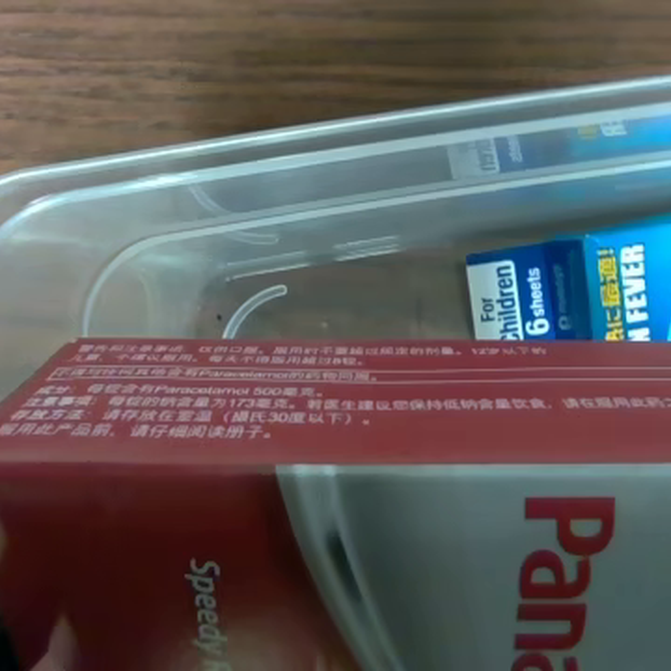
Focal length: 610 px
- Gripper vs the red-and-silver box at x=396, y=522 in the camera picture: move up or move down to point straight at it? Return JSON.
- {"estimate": "up"}
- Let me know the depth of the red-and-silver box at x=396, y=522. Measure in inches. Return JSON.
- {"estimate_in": 2.3}
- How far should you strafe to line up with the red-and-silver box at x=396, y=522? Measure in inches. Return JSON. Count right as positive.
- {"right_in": 0.1}
